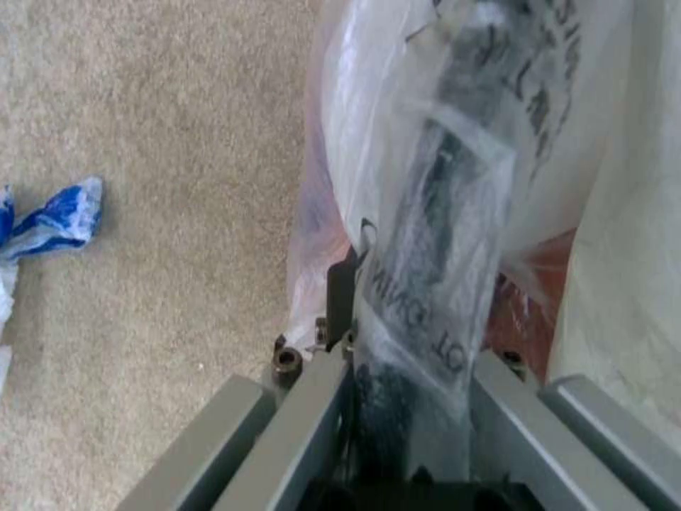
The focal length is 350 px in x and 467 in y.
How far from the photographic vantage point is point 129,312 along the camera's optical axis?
0.999 ft

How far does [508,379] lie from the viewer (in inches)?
3.43

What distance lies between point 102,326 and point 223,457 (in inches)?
11.77

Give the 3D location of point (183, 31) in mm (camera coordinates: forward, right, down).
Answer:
(284, -129, -138)

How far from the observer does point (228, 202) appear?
0.301 metres

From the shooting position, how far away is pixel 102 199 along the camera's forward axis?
292mm

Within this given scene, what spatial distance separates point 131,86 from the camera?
0.285 m

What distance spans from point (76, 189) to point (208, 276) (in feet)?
0.371

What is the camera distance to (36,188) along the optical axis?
28.7 cm

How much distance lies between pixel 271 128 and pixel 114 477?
0.284 metres

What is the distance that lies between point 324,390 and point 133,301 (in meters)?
0.282

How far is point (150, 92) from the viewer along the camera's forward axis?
0.939ft

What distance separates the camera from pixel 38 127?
282 mm

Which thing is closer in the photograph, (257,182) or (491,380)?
(491,380)

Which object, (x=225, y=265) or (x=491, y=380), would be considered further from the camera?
(x=225, y=265)

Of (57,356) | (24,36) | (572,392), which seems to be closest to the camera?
(572,392)

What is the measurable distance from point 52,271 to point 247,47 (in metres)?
0.221

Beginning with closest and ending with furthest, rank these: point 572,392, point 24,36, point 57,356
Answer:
point 572,392
point 24,36
point 57,356

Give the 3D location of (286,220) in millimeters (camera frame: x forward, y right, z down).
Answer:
(307, -46, -23)

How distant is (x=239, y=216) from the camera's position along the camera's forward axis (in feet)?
0.993

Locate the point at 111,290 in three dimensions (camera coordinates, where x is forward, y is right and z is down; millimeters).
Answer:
(301, -199, 23)

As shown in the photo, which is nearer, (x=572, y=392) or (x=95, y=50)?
(x=572, y=392)

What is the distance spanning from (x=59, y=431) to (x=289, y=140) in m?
0.289
